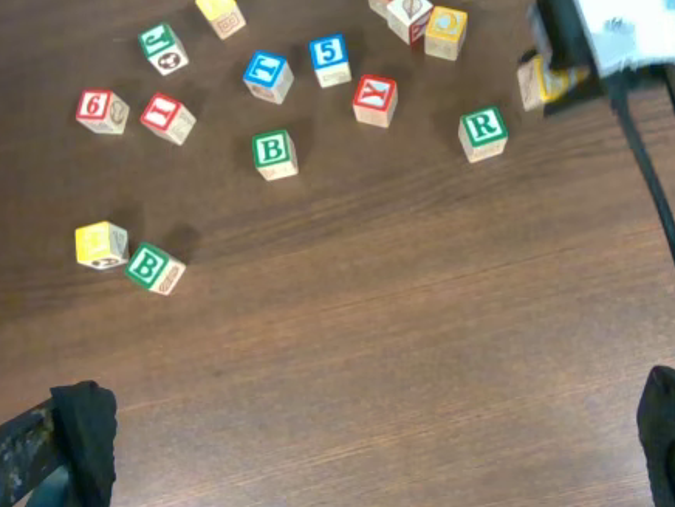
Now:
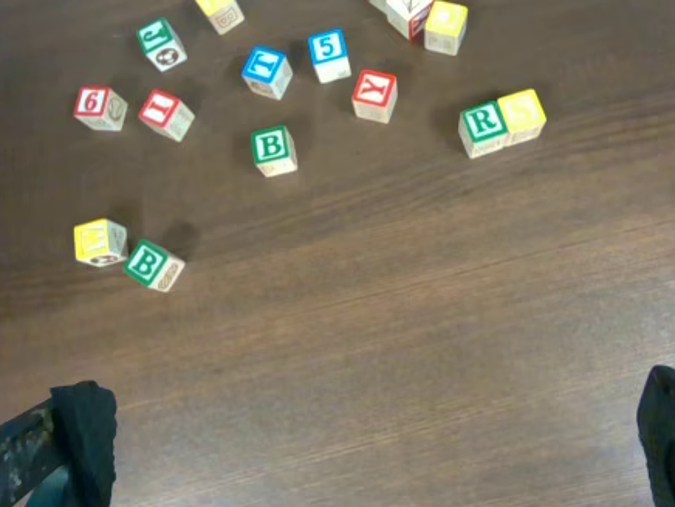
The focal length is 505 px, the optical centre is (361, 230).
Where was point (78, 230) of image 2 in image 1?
[79, 233]
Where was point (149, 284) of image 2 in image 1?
[150, 287]
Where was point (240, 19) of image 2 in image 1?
[242, 24]
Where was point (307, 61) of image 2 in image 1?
[308, 65]
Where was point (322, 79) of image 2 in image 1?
[323, 84]
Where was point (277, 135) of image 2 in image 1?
[278, 139]
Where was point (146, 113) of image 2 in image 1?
[148, 117]
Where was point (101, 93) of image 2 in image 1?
[103, 97]
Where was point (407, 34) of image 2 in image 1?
[408, 40]
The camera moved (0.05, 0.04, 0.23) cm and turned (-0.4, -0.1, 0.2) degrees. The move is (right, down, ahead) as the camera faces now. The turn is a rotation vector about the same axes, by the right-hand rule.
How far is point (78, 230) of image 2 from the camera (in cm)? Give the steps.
In image 1: (79, 233)
Lens distortion: small
Corrected for the turn = (79, 233) rotated by (0.4, 0.1, -0.2) degrees = (80, 230)
Disparity in x = 80 - 78 = 2 px, too small to triangulate
Estimated depth ≈ 42.0 cm
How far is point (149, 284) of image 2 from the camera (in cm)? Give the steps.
In image 1: (150, 287)
Lens distortion: small
Corrected for the turn = (150, 287) rotated by (0.4, 0.1, -0.2) degrees = (151, 284)
Disparity in x = 151 - 149 = 2 px, too small to triangulate
Estimated depth ≈ 40.3 cm
